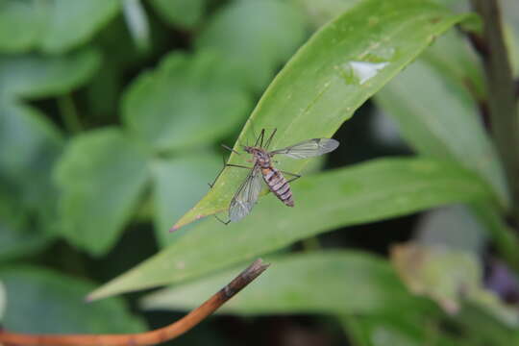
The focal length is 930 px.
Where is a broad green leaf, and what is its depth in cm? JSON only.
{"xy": [308, 216], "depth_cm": 22.3}
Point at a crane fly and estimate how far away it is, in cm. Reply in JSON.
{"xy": [270, 172], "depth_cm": 18.9}
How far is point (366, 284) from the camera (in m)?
0.259
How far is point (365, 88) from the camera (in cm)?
17.4
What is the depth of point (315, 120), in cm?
17.1
